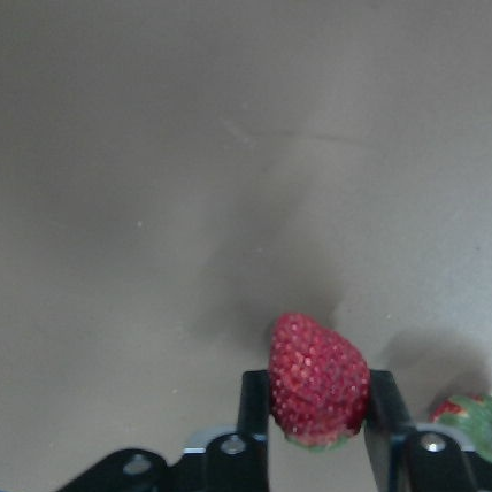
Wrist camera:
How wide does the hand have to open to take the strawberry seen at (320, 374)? 1.1 in
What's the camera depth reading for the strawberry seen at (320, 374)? 5.6 in
